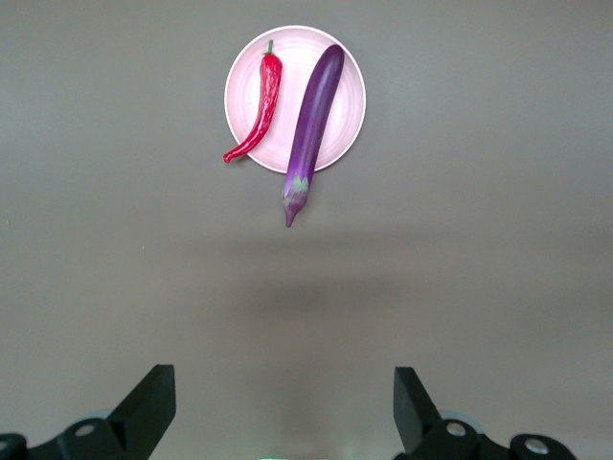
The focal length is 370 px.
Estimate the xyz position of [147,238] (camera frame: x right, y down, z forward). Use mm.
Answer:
(-259, 6, 590)

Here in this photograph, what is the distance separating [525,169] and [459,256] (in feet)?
0.521

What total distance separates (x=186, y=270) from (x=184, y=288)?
0.032 metres

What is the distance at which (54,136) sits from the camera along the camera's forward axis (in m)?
0.561

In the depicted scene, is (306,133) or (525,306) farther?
(525,306)

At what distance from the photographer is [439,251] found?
1.885 feet

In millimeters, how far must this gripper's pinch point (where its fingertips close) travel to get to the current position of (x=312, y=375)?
497

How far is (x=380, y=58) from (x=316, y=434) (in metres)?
0.623

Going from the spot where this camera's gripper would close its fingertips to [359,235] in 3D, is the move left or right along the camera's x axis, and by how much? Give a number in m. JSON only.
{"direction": "right", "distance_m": 0.088}

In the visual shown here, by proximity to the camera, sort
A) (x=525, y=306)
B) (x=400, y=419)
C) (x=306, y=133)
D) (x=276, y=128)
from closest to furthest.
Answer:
(x=400, y=419) → (x=306, y=133) → (x=276, y=128) → (x=525, y=306)

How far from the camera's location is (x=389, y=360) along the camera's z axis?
2.023 feet

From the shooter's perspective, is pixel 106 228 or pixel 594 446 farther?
pixel 594 446

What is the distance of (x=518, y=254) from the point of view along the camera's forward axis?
0.569 metres

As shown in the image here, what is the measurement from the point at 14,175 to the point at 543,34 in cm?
80.7

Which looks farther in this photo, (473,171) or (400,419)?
(473,171)

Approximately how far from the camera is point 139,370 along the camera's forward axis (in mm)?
640

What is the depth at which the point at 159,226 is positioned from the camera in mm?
585

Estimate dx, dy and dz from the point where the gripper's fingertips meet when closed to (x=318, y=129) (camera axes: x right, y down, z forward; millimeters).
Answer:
(23, -205, 344)

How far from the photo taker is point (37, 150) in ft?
1.861

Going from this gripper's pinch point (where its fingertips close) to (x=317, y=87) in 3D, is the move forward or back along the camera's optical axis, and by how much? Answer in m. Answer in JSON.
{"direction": "forward", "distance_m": 0.329}

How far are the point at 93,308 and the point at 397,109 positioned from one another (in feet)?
1.911

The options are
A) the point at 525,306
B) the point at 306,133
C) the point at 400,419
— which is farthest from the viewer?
the point at 525,306

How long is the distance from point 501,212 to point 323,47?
0.355 m

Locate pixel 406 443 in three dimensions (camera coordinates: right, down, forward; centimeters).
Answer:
(3.4, 7.3, 12.9)

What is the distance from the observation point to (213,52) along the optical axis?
528mm

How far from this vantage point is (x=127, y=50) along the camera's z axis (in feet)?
1.742

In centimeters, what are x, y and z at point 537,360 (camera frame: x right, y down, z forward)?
(37.6, 20.8, 60.5)
